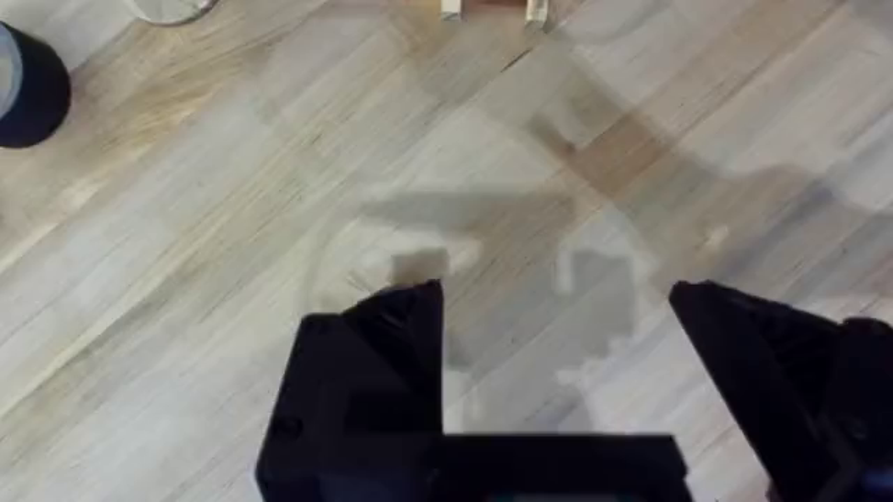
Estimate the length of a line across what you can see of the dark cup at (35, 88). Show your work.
Real size ≈ 8.1 cm
Endpoints: (35, 39), (35, 144)
Apparent size = 144 − 39 = 105 px
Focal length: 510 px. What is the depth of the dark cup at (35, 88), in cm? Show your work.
Depth = focal length × real size / apparent size = 510 × 8.1 / 105 = 39.3 cm
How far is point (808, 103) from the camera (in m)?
0.409
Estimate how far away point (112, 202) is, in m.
0.418
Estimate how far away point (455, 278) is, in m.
0.412
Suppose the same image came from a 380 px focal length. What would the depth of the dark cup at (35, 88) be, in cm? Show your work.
Depth = focal length × real size / apparent size = 380 × 8.1 / 105 = 29.3 cm
